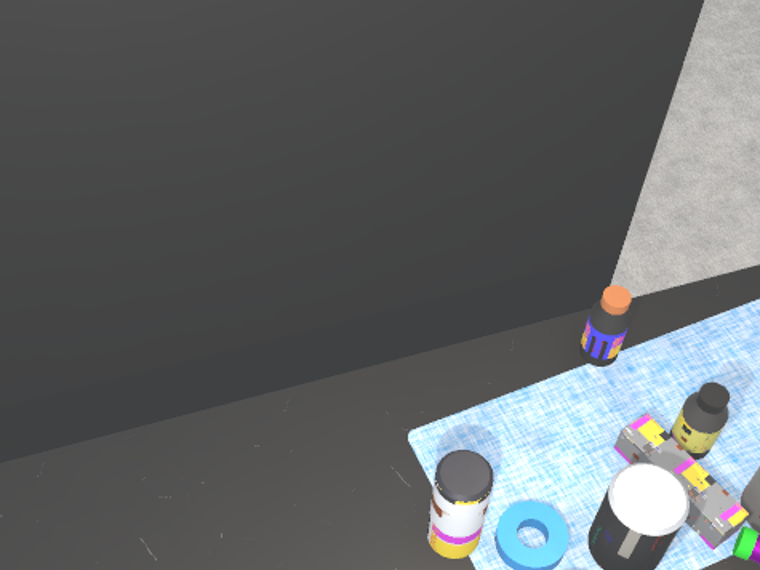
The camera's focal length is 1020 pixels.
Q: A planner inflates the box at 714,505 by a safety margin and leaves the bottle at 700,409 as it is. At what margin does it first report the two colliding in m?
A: 0.013 m
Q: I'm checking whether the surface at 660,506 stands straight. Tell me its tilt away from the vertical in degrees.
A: 90 deg
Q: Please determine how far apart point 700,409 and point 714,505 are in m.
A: 0.096 m
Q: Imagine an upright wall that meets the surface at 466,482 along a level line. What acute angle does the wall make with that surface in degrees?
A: 90 deg
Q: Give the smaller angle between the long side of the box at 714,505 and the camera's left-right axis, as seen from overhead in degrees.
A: 54 deg
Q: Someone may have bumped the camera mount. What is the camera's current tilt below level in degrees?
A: 52 deg
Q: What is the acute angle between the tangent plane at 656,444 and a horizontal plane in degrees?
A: 0 deg
